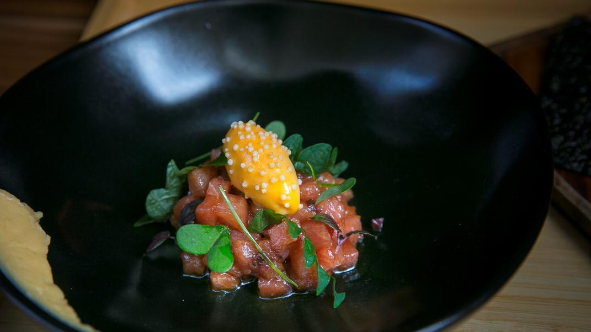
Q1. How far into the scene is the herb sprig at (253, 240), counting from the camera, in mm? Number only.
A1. 366

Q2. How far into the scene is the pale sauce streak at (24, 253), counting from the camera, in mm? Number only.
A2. 355

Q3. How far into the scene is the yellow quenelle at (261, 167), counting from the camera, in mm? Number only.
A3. 371

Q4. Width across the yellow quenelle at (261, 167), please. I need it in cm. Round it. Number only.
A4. 3

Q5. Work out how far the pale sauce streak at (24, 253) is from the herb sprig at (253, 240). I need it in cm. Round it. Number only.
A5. 9

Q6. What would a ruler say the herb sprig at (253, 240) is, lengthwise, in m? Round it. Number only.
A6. 0.05

